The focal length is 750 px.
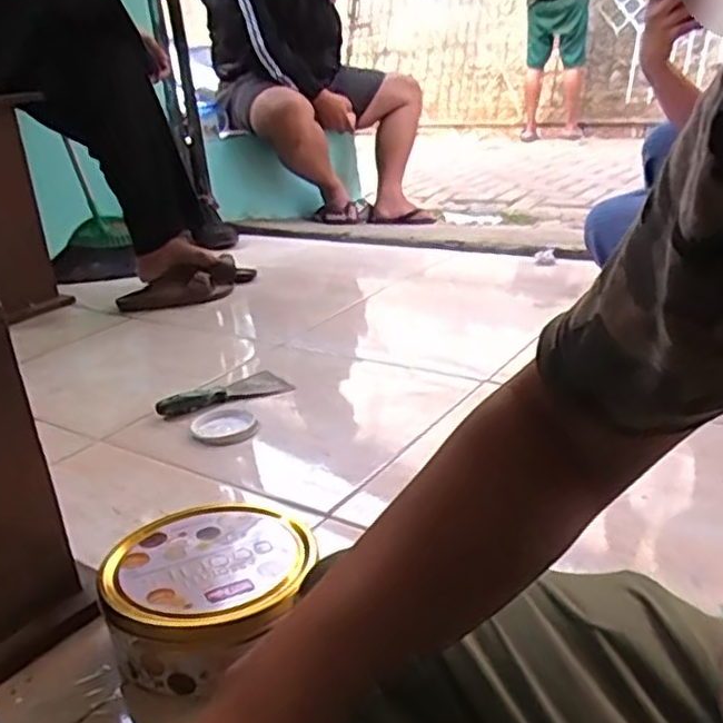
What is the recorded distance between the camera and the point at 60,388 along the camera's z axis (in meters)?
1.210

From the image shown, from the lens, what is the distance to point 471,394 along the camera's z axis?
3.495 feet

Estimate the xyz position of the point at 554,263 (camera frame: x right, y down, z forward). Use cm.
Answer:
(41.8, -20.9, 167.6)

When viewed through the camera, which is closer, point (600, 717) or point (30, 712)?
point (600, 717)

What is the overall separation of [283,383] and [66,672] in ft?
1.978

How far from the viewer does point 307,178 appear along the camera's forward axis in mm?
2842

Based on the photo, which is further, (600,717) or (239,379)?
(239,379)

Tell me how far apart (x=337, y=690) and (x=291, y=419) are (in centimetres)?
74.4

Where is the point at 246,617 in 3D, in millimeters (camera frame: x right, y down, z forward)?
(-89, 199, 563)

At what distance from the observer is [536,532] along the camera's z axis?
34.2cm

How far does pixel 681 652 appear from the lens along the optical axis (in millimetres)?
398

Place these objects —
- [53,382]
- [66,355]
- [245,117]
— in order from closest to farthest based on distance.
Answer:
[53,382] < [66,355] < [245,117]

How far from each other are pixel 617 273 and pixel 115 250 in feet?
5.933

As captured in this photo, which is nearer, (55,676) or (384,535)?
(384,535)

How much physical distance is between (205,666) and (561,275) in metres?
1.276

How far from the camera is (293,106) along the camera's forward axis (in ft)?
8.895

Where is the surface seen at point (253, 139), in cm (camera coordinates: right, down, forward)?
(-38.5, -76.7, 268.1)

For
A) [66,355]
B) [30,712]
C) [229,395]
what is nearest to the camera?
[30,712]

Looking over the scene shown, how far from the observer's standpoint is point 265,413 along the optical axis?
1051 mm

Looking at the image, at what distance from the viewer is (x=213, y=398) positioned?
3.620ft

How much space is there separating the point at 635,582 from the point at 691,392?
0.187m

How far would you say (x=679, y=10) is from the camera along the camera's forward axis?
3.923ft

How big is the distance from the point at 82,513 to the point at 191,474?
13.8 cm
